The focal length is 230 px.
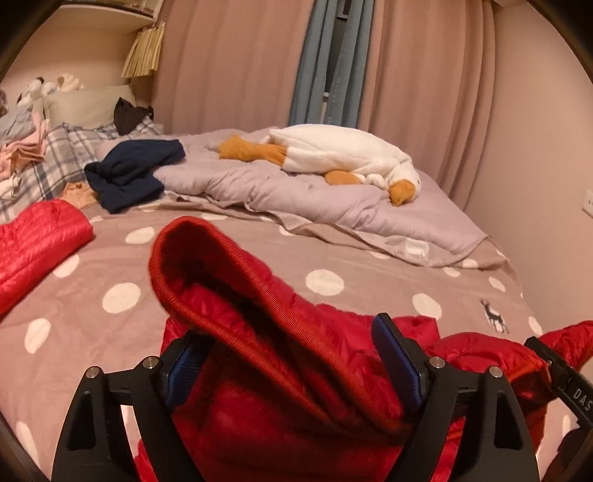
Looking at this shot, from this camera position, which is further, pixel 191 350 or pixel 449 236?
pixel 449 236

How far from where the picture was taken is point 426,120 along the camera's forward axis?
0.98 m

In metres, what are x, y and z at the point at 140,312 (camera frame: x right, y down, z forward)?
(-0.221, 0.081, 0.258)

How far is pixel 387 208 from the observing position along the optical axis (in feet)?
1.90

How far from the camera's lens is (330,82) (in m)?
1.01

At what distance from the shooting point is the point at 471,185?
3.512ft

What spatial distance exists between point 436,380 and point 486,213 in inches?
56.30

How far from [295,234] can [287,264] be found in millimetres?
108

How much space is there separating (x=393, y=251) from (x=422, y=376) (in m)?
0.47

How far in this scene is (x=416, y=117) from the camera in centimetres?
98.3

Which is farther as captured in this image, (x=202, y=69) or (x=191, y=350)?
(x=202, y=69)

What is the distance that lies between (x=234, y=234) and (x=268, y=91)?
106.7 cm

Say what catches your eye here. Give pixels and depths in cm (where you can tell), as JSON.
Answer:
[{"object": "lilac duvet", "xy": [297, 192], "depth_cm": 51.8}, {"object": "red puffer jacket", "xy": [282, 408]}, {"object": "polka-dot bedspread", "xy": [111, 296], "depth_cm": 26.2}, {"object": "navy garment", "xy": [130, 174], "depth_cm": 50.7}, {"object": "white plush goose", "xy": [341, 159], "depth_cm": 65.5}]

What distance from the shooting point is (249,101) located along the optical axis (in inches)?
42.98

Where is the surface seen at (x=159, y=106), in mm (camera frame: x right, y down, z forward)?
(-934, -1004, 1095)

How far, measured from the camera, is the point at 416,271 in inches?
17.75

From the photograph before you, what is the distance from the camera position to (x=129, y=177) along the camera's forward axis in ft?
1.66

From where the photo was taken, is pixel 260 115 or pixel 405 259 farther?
pixel 260 115
